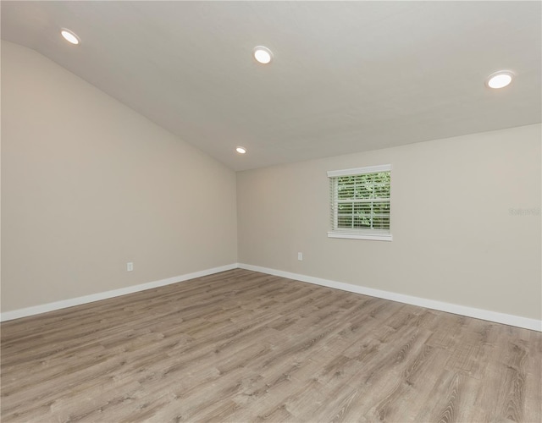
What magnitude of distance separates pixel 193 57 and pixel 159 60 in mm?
424

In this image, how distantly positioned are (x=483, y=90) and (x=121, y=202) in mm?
4450

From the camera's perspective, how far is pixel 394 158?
3.62 m

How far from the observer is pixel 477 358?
87.4 inches

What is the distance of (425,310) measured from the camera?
3254 millimetres

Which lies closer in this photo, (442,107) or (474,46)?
(474,46)

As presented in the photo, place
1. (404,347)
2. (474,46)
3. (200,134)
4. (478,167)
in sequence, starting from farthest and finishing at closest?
(200,134)
(478,167)
(404,347)
(474,46)

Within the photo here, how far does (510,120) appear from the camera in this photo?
2727 mm

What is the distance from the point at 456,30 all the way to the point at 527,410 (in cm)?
247

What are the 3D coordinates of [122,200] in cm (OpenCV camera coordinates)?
(-217, -17, 399)

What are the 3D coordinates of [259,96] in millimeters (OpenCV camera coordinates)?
(-128, -1284, 3062)

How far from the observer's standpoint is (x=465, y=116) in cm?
278

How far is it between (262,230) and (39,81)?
12.5ft

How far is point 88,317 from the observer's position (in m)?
3.15

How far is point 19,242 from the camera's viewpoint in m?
3.13

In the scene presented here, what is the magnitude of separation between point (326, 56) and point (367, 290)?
3.02 metres

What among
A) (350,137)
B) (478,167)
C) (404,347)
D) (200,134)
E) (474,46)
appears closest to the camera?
(474,46)

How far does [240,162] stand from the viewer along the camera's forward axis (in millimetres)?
5172

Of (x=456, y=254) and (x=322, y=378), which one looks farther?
(x=456, y=254)

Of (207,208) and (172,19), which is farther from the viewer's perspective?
(207,208)

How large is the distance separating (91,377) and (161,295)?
196 cm

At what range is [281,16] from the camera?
202 centimetres

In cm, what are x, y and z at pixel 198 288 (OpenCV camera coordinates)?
(-114, 121, 430)
